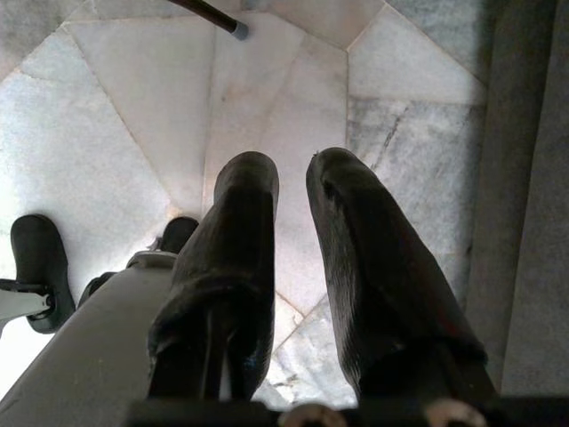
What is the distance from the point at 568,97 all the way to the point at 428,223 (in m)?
0.318

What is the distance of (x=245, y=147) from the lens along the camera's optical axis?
0.625 meters

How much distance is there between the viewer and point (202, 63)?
2.009ft

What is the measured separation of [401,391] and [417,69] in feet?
2.243

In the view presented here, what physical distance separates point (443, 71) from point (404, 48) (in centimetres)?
8.5

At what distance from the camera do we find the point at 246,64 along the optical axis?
0.620 m

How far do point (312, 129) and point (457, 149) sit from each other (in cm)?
27.8

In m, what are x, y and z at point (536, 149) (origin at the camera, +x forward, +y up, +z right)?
(0.452, 0.072, 0.318)

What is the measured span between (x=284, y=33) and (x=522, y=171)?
43.6 centimetres

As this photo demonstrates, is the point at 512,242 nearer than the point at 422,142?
Yes

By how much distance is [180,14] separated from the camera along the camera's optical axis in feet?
1.986

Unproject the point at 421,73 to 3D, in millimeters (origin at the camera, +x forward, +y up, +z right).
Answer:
(658, 243, 252)

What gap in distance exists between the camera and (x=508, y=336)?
0.525 meters

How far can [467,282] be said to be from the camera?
27.03 inches

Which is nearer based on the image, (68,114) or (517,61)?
(517,61)

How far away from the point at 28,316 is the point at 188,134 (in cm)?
38.7

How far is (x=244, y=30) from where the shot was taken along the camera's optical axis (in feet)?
2.022

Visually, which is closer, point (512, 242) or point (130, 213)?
point (512, 242)

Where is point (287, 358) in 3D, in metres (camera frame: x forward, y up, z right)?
(0.676, -0.288, 0.006)

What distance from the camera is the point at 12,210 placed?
59.0cm

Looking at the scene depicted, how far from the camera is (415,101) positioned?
0.659m

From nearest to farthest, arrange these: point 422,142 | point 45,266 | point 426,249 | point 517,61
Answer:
point 426,249, point 517,61, point 45,266, point 422,142

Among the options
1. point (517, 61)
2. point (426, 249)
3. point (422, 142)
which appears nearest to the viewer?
point (426, 249)
